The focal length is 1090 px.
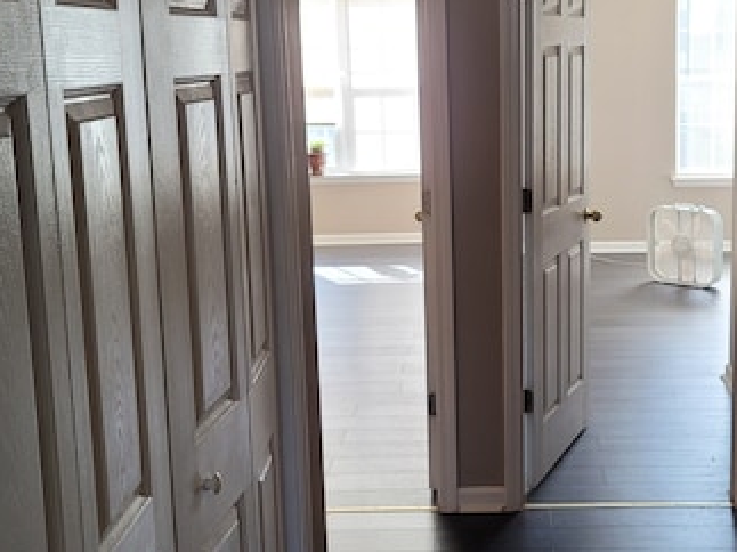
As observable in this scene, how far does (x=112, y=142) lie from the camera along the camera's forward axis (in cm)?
139

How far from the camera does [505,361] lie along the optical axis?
3.71m

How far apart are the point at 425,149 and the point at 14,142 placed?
8.43ft

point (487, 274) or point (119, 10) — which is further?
point (487, 274)

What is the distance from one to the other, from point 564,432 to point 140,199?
301cm

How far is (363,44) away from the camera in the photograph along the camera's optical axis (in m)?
8.92

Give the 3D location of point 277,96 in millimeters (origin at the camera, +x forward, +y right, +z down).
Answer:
(2260, -185, -369)

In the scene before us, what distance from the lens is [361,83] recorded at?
29.6ft

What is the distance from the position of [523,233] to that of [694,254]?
3.91 metres

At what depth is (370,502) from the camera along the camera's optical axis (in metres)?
3.94

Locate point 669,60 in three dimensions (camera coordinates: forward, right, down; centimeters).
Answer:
(802, 228, -164)

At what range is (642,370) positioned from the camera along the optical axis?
17.2 ft

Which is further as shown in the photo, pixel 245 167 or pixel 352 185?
pixel 352 185

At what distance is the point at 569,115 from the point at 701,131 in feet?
14.8

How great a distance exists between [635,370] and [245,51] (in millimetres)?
3627

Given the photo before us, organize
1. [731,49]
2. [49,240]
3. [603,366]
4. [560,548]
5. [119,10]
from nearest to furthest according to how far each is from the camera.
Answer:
[49,240]
[119,10]
[560,548]
[603,366]
[731,49]

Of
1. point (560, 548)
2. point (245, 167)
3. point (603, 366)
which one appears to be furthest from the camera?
point (603, 366)

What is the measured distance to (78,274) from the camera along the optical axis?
4.23 ft

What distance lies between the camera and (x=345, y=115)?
905 cm

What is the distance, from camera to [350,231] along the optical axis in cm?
916

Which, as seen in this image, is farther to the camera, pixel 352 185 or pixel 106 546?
pixel 352 185

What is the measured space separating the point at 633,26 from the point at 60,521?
7.49 m

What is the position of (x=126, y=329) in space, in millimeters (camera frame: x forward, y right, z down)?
(1446, -309, 69)
